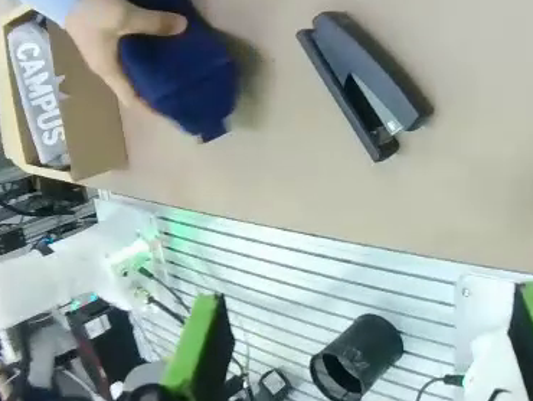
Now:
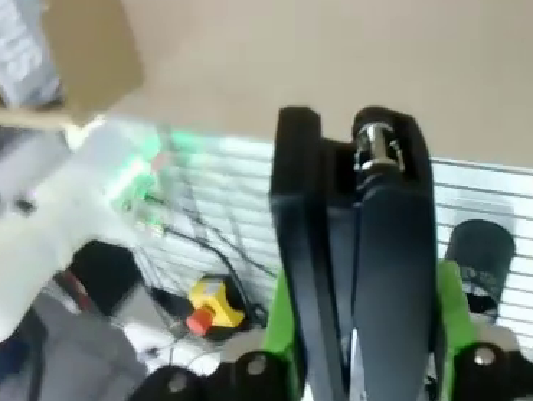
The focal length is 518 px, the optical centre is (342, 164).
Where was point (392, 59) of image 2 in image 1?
[250, 154]
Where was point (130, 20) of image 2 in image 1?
[122, 118]
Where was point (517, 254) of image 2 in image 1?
[402, 349]
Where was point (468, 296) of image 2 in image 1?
[341, 370]
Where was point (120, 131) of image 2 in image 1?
[132, 216]
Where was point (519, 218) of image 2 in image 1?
[404, 316]
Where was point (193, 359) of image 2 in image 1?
out of view
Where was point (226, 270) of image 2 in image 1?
hidden
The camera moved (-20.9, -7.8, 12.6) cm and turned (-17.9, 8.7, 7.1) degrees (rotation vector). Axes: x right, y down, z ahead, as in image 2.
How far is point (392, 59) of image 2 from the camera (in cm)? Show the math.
In image 1: (250, 154)
Lens distortion: small
Without the rotation = (250, 154) rotated by (17.9, -8.7, -7.1) degrees = (147, 0)
Parallax in x = 147 - 392 = -245 px
Pixels from centre = 147 - 342 = -195 px
Depth = (focal length * move right - pixels from centre * move ahead) / parallax = (518 * (-20.9) - (-195) * 12.6) / (-245) = (-10826.2 - (-2457)) / (-245) = -8369.2 / (-245) = 34.2 cm
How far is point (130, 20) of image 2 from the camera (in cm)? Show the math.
In image 1: (122, 118)
Lens distortion: too large to triangulate
Depth ≈ 41.4 cm
